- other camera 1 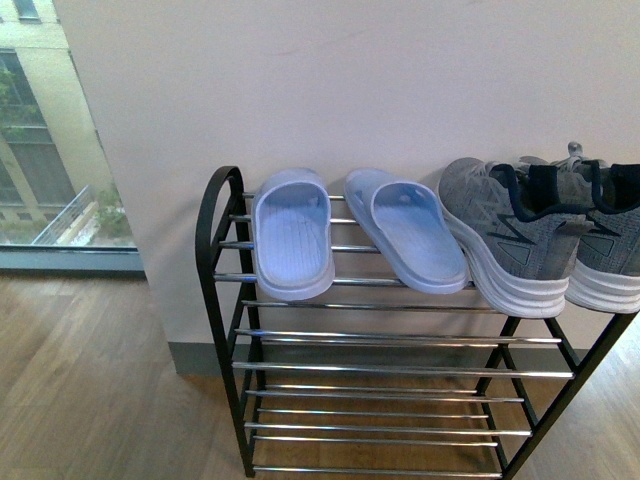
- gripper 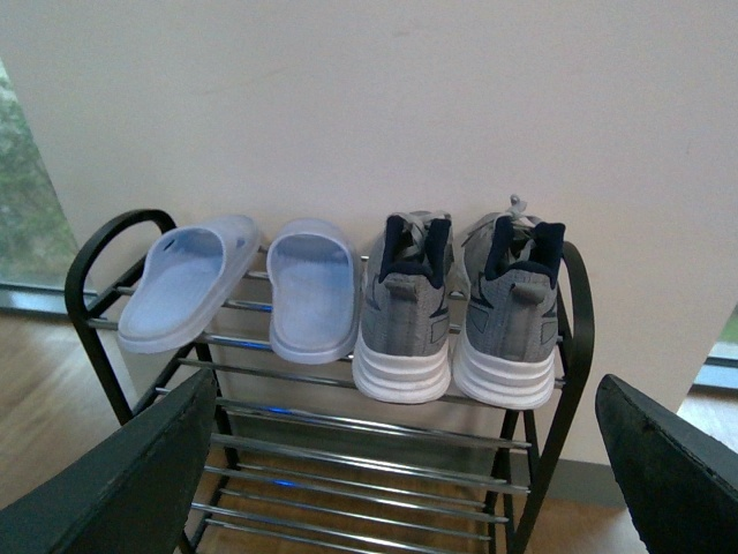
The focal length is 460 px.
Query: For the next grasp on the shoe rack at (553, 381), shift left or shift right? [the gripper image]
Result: Should be right.
